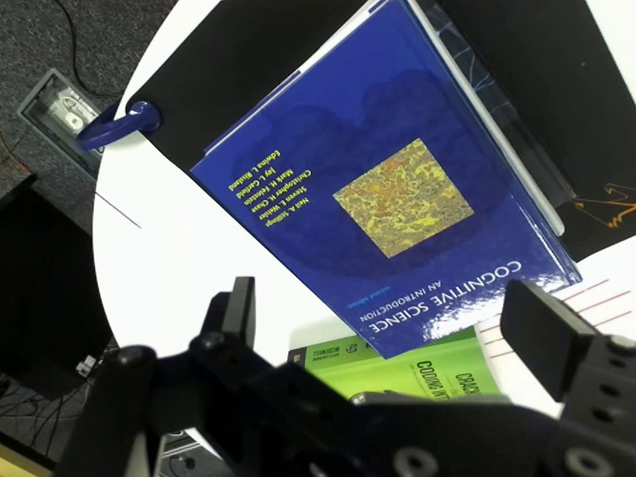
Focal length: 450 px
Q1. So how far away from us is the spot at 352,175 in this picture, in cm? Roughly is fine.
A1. 33

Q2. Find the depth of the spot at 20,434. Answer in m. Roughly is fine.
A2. 2.35

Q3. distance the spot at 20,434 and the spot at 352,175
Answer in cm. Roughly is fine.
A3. 282

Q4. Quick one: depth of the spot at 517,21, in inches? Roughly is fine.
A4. 15

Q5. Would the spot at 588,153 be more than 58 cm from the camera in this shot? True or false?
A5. false

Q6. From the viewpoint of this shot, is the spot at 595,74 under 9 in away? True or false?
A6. false

